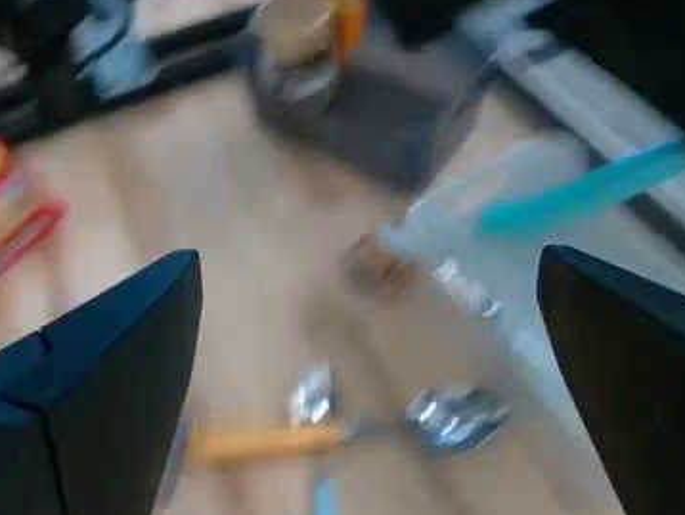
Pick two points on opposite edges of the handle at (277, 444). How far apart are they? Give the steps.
True span ≈ 9.5 cm
Opposite edges: (189, 451), (344, 440)
Span in pixels = √((344 − 189)² + (451 − 440)²) = 155 px
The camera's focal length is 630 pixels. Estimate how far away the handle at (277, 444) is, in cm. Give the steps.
Distance = focal length × true span / span in pixels = 630 × 9.5 / 155 = 38.6 cm
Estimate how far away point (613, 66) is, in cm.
19.3
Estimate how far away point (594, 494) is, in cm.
35.1
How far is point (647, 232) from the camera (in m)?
0.464
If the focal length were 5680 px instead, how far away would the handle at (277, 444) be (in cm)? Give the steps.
Distance = focal length × true span / span in pixels = 5680 × 9.5 / 155 = 348.1 cm
